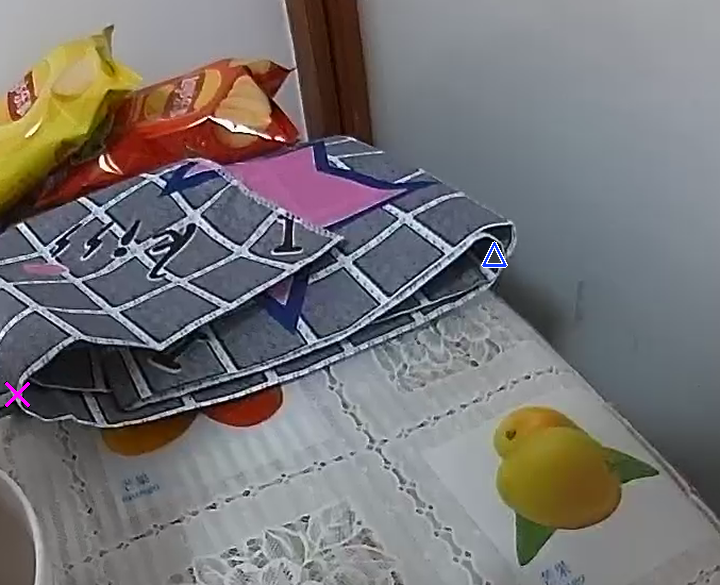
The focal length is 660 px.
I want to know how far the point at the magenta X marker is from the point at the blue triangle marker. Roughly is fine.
23 cm

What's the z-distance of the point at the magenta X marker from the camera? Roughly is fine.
22 cm

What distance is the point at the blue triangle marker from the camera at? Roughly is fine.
32 cm

